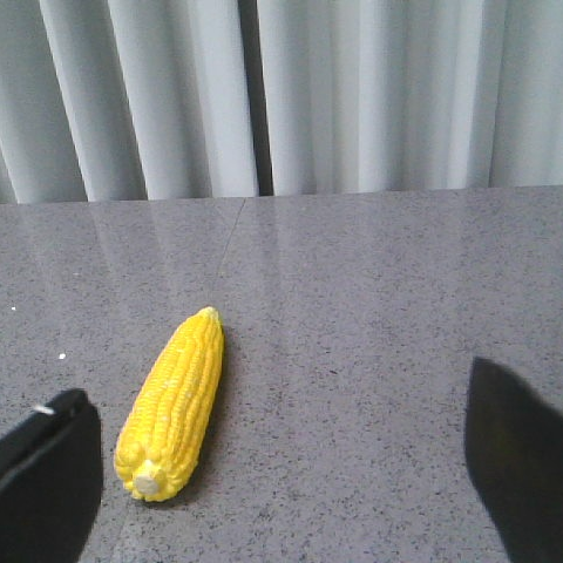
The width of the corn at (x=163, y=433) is 47 mm.
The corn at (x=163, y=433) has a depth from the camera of 343 mm.
